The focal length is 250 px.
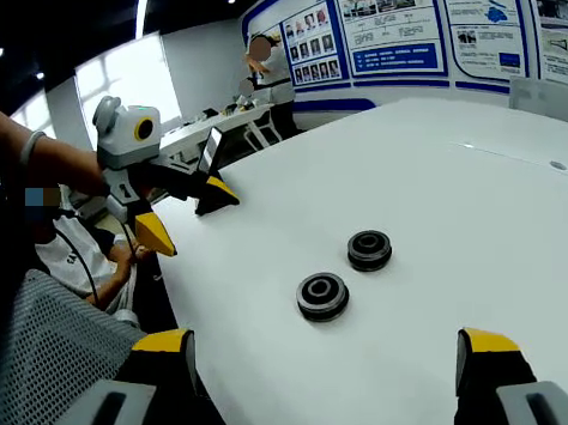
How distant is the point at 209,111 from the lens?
9.407ft

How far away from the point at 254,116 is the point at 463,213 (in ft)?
6.470

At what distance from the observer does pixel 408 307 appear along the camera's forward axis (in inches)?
7.00

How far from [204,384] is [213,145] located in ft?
1.329

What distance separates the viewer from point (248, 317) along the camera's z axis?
219 mm

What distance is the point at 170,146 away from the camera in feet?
5.795

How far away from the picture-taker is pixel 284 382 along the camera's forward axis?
0.155 metres

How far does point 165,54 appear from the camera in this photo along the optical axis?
321.6 centimetres

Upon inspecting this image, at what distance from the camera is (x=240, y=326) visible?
0.212 m

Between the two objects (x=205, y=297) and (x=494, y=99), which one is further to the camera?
(x=494, y=99)

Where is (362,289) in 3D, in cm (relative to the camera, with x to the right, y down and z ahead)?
(6.8, 6.8, 21.0)

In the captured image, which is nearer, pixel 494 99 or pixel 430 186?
pixel 430 186

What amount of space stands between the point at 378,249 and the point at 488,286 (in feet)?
0.363

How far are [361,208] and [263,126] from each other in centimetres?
195.4

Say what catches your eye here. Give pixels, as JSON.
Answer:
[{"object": "dark rings", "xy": [303, 297]}]

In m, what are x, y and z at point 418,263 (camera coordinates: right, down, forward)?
(0.126, 0.049, 0.211)

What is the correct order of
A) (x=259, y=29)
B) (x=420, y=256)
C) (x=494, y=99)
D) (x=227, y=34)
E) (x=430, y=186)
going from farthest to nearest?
1. (x=227, y=34)
2. (x=259, y=29)
3. (x=494, y=99)
4. (x=430, y=186)
5. (x=420, y=256)

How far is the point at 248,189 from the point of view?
480 millimetres
